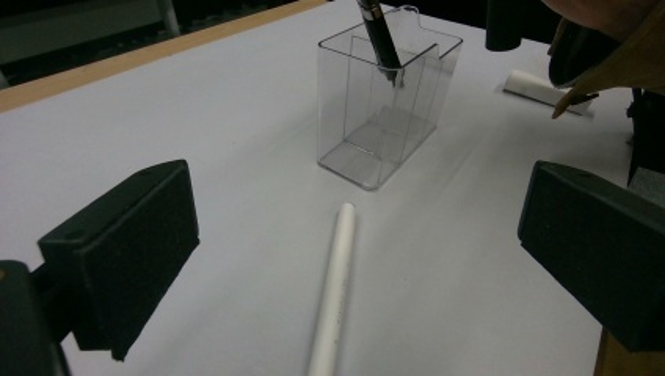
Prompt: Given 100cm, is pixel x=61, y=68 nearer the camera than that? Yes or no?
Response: no

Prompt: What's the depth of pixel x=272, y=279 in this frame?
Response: Depth: 21.3cm.

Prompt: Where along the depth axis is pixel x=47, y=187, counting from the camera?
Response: About 26.3cm from the camera.

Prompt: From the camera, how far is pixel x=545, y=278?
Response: Depth: 22.1cm.

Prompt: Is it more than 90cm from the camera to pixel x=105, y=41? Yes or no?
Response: yes

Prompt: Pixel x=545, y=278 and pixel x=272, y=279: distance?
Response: Best guess: 17.7cm.

